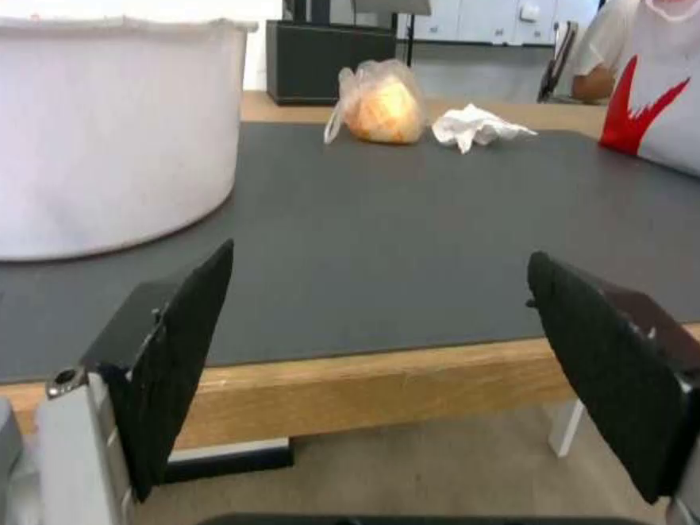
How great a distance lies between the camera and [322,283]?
7.88 inches

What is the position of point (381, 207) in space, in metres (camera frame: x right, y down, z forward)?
(0.024, -0.031, 0.293)

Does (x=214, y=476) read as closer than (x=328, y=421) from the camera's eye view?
No

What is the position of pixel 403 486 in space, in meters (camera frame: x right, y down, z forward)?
(0.149, 0.464, 1.056)

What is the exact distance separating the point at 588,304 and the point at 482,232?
175 millimetres

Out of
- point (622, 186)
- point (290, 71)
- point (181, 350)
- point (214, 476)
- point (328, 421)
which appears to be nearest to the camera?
point (181, 350)

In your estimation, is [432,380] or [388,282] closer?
[432,380]

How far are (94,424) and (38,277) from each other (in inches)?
6.13

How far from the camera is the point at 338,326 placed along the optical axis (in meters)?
0.172

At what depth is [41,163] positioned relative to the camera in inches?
6.37

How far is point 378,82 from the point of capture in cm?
44.7

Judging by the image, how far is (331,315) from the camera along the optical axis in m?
0.179

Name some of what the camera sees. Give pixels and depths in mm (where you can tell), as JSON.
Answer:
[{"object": "bowl", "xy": [88, 128], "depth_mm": 165}, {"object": "clear bag", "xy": [382, 105]}]

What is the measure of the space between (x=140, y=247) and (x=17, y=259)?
5.2cm

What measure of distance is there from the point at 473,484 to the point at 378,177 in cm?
95.5

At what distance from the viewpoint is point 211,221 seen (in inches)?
9.88

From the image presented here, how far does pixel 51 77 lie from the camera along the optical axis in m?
0.151

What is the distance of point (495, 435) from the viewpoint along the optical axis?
1212mm
